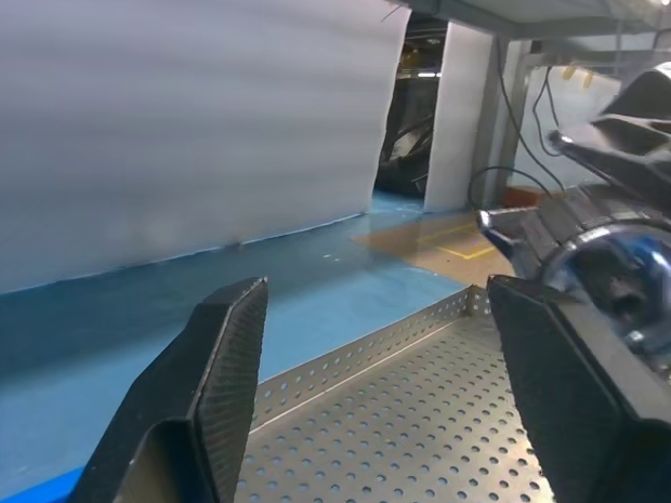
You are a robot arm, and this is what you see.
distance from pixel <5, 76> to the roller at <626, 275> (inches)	22.7
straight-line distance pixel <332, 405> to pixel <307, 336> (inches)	4.7
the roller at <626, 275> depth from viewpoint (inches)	5.2
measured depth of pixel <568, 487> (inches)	2.8
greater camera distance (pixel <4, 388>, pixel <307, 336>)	pixel <307, 336>
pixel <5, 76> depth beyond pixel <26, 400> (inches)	3.9
